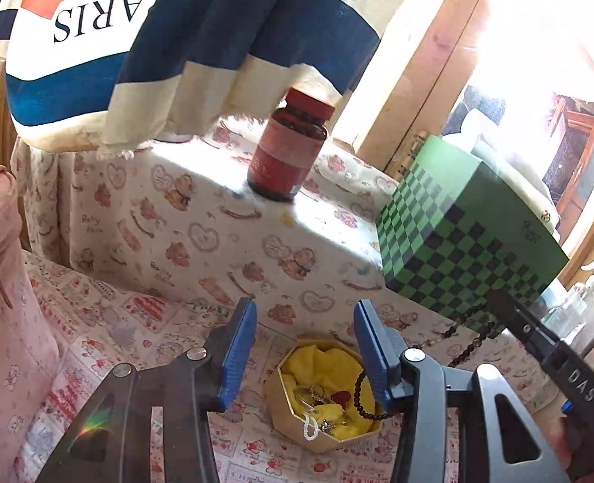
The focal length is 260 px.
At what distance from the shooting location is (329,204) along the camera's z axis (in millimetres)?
298

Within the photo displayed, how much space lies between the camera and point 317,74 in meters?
0.184

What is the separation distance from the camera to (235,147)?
0.304m

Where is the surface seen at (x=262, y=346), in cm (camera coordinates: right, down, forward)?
(-4.0, 12.1, 27.9)

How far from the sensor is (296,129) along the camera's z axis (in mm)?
208

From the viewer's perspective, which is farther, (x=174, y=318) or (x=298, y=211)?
(x=174, y=318)

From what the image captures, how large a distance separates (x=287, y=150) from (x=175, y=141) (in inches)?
5.40

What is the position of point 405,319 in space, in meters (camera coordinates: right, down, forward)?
(0.118, 0.086, 0.258)

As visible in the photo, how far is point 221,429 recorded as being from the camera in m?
0.181

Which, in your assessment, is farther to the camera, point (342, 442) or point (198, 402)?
point (342, 442)

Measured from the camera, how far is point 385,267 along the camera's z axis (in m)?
0.234

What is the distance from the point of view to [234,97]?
0.161 meters

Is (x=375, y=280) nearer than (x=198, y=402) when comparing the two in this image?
No

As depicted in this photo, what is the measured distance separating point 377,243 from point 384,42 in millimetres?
298

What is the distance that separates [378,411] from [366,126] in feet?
1.168

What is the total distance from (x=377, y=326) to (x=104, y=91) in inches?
12.58

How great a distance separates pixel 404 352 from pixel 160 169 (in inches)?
9.74

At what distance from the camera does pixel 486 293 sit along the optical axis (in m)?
0.197

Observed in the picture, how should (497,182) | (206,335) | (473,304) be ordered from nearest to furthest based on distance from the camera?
(497,182), (473,304), (206,335)

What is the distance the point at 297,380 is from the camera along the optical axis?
0.241m

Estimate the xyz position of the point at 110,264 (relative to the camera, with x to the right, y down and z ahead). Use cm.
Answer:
(-26.6, 3.4, 29.9)

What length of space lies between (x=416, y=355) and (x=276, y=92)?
0.193m

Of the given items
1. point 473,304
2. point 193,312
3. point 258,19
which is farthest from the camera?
point 193,312
